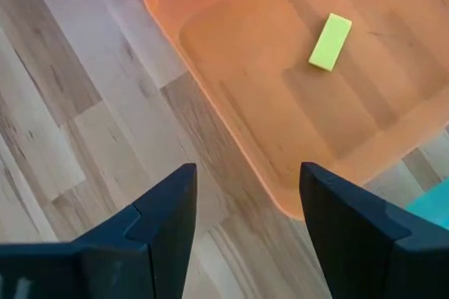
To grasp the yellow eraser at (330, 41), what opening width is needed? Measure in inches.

0.8 in.

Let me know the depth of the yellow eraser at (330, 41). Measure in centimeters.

26.3 cm.

